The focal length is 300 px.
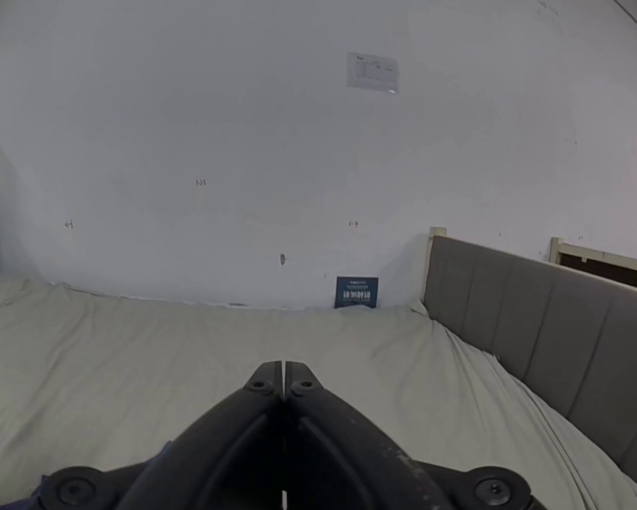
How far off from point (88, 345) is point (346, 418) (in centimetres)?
83.5

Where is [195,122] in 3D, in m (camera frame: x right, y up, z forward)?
(-0.481, 0.519, 1.044)

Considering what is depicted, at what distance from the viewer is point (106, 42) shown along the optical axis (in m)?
0.898

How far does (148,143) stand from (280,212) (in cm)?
61.4

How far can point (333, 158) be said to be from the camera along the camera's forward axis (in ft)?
3.760

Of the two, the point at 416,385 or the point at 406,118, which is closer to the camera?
the point at 416,385

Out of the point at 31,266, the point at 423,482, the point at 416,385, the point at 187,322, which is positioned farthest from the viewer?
the point at 31,266

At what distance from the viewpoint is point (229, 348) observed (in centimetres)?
76.8

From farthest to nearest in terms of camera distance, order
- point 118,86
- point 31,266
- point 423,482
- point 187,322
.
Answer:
point 31,266
point 118,86
point 187,322
point 423,482

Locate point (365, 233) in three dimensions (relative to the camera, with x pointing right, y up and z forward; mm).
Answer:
(193, 86, 1216)

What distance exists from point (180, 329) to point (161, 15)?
130.3cm

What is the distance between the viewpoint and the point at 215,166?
108.9 cm

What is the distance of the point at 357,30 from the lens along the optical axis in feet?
3.456

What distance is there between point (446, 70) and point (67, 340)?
1.741m

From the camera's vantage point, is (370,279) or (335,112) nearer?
(335,112)

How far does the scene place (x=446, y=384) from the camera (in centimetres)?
62.7

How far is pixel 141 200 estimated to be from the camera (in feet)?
3.508

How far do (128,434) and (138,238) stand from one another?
0.904m

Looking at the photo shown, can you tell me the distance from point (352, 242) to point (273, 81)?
724mm

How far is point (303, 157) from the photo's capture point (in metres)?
1.129

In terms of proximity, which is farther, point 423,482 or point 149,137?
point 149,137

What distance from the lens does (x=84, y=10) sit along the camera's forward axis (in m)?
0.825

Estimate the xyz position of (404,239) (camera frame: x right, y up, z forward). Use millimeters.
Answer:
(361, 60, 1242)
